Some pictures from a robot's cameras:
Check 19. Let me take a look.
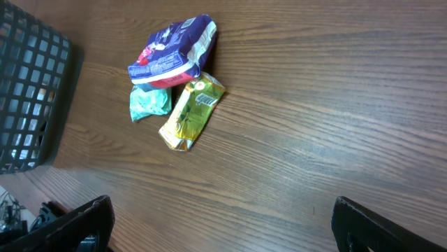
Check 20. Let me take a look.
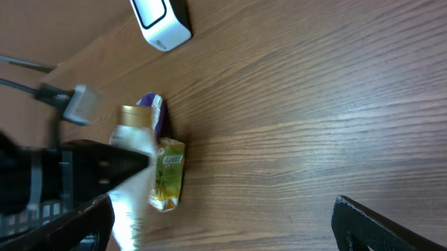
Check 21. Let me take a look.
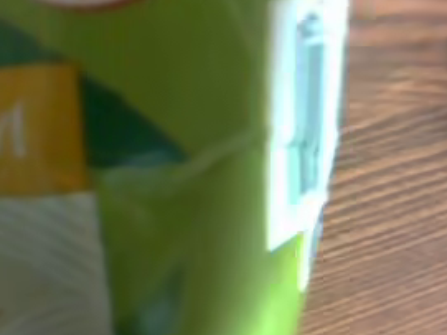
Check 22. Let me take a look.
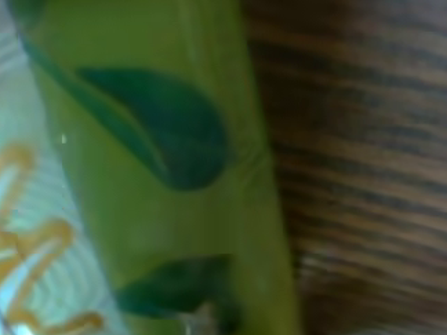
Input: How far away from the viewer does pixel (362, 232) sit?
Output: 9.2 centimetres
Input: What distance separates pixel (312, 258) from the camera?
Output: 9.5 centimetres
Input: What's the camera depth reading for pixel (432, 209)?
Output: 8.8 centimetres
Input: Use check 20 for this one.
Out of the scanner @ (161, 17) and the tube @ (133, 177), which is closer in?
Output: the tube
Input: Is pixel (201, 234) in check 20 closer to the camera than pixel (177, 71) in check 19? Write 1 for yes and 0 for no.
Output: 0
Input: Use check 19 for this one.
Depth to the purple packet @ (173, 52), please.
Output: 32.6 centimetres
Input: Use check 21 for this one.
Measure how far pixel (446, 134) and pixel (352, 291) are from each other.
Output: 6.0 centimetres
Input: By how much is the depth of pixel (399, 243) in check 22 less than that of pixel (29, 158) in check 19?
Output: 44.7 centimetres
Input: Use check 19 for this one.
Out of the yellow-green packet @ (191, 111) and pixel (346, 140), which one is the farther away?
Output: the yellow-green packet @ (191, 111)
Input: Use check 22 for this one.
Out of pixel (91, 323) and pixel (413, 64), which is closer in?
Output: pixel (91, 323)
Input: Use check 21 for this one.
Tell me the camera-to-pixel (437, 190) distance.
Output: 19.4 centimetres
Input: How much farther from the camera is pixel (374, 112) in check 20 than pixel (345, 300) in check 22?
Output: 19.1 centimetres
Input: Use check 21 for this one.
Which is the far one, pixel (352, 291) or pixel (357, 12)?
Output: pixel (352, 291)
